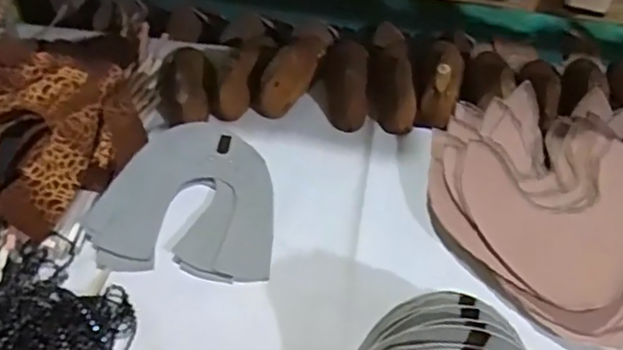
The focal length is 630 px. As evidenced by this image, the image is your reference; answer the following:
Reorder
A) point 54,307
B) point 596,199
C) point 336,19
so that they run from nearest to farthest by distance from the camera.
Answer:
point 54,307
point 596,199
point 336,19

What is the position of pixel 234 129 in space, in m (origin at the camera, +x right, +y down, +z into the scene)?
(-0.084, -0.050, 0.686)

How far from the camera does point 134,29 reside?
0.769 m

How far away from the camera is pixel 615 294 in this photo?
20.91 inches

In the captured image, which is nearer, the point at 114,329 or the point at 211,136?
the point at 114,329

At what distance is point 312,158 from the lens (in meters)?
0.666

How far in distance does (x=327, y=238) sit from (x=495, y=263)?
6.10 inches

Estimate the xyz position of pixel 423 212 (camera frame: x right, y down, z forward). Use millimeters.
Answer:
(110, 36, 622)

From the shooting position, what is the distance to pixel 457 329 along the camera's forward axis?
0.411 metres

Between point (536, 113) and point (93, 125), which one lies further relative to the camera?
point (536, 113)

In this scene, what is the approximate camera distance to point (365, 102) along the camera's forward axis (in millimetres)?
698

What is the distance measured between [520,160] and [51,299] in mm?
453

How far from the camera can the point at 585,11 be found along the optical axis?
67.7 cm

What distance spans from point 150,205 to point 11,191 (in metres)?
0.124

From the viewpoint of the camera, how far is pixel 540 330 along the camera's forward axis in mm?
539

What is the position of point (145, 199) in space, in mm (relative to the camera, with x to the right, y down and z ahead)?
(-161, 24, 616)

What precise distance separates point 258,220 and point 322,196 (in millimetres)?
70

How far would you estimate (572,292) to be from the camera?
1.752 feet

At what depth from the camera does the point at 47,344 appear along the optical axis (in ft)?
1.626

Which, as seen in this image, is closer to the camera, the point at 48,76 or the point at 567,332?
the point at 567,332

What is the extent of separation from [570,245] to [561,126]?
0.158m

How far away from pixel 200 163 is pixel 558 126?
37.1 centimetres

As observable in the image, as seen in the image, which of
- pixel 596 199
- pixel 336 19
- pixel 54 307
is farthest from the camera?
pixel 336 19
